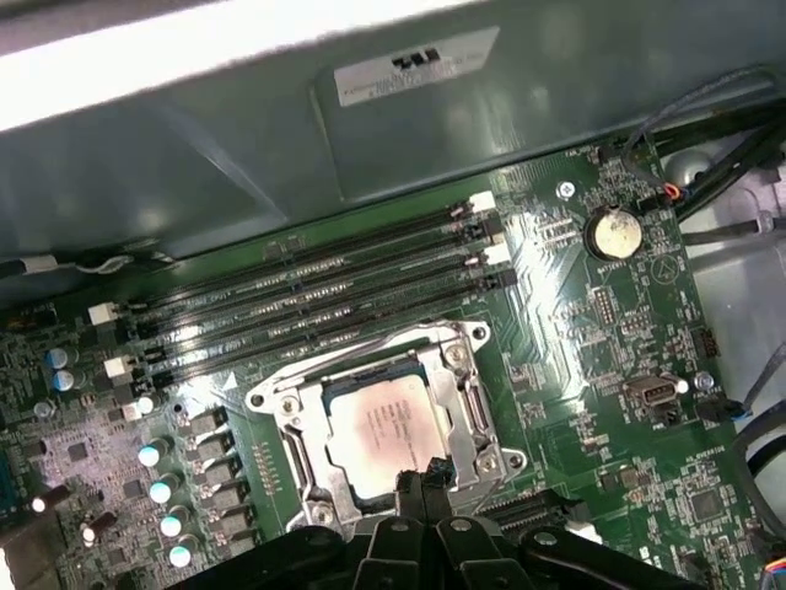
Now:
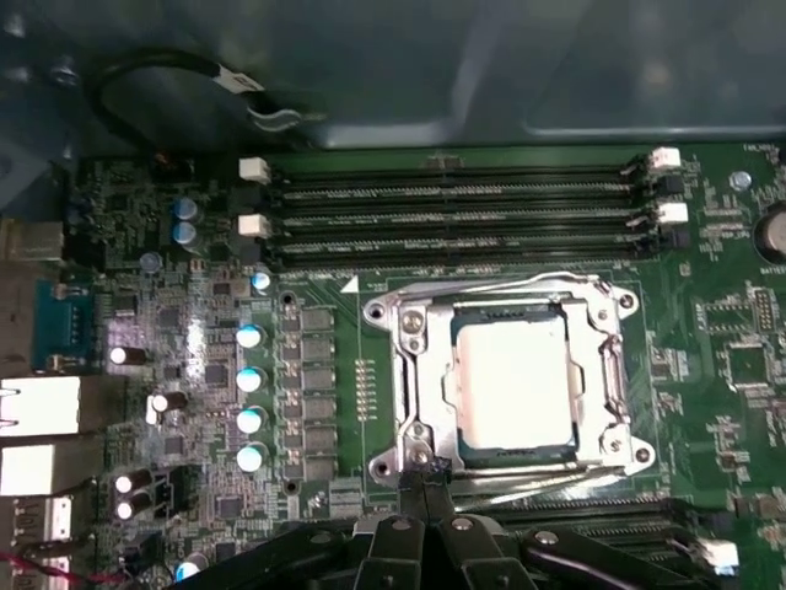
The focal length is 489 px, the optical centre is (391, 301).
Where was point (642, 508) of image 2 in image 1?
[521, 507]
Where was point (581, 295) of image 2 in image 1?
[436, 339]
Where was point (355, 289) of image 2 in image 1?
[234, 384]
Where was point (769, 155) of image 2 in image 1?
[590, 156]
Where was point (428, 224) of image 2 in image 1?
[281, 312]
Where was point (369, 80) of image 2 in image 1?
[172, 224]
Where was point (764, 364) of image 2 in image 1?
[611, 355]
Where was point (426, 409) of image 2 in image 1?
[320, 475]
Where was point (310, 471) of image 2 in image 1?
[236, 548]
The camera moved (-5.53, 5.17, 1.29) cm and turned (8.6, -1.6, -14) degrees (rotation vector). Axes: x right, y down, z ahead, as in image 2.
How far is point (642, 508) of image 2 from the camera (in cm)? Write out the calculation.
Match in image 1: (521, 507)
Lens distortion: small
With the camera's turn undone = (521, 507) rotated by (-8.6, 1.6, 14) degrees = (479, 632)
Shift in x = 479 - 642 = -163 px
Pixels from centre = 479 - 391 = 88 px
Depth = (focal length * move right - pixels from centre * move ahead) / shift = (489 * (-5.53) - 88 * 1.29) / (-163) = (-2704.17 - 113.52) / (-163) = -2817.69 / (-163) = 17.3 cm
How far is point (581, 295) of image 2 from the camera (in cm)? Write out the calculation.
Match in image 1: (436, 339)
Lens distortion: small
With the camera's turn undone = (436, 339) rotated by (-8.6, 1.6, 14) degrees = (431, 426)
Shift in x = 431 - 581 = -150 px
Pixels from centre = 431 - 391 = 40 px
Depth = (focal length * move right - pixels from centre * move ahead) / shift = (489 * (-5.53) - 40 * 1.29) / (-150) = (-2704.17 - 51.6) / (-150) = -2755.77 / (-150) = 18.4 cm
